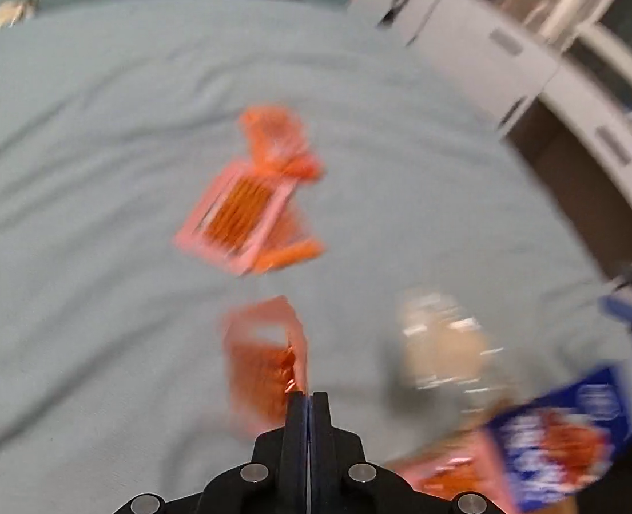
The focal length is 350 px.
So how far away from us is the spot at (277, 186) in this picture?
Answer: Depth: 34.4 cm.
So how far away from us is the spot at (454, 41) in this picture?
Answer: Depth: 117.3 cm.
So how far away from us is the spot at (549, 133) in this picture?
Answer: Depth: 116.0 cm.
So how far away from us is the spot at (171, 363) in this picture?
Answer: Depth: 22.1 cm.
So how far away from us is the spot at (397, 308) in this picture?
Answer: Depth: 31.1 cm.
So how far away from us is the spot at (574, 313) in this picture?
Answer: Depth: 41.0 cm.
